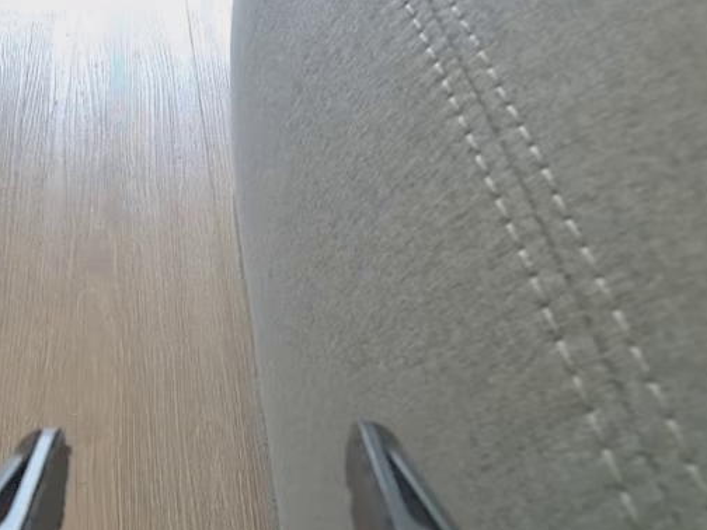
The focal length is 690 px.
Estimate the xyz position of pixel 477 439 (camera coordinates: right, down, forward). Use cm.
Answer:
(2.1, 3.1, 12.8)

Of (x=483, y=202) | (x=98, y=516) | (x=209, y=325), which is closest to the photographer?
(x=483, y=202)

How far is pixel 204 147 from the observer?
673mm

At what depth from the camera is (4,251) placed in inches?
21.93

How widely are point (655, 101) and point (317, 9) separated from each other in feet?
0.421

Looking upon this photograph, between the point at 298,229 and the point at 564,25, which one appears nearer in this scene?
the point at 564,25

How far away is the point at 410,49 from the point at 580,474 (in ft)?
0.386

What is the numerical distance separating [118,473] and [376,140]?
13.51 inches

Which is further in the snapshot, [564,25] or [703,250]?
[564,25]

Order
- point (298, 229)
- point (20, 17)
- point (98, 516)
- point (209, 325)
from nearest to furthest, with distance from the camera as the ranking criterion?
1. point (298, 229)
2. point (98, 516)
3. point (209, 325)
4. point (20, 17)

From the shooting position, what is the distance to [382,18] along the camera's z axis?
0.673 feet

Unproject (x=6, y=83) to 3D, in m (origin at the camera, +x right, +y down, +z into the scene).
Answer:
(-0.373, -0.200, 0.717)

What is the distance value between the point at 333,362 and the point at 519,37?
87 millimetres

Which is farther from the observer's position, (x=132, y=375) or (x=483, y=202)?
(x=132, y=375)

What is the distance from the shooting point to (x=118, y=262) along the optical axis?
0.562m

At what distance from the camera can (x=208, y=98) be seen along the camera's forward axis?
72.5cm

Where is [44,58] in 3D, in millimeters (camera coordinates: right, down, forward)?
(-345, -235, 754)

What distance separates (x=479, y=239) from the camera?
14.6 cm

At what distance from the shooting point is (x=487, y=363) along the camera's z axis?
132 millimetres

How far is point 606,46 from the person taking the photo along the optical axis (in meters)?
0.160

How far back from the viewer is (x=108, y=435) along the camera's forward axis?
456 millimetres

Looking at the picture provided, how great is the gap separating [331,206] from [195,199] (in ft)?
1.464

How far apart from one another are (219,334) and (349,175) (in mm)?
355
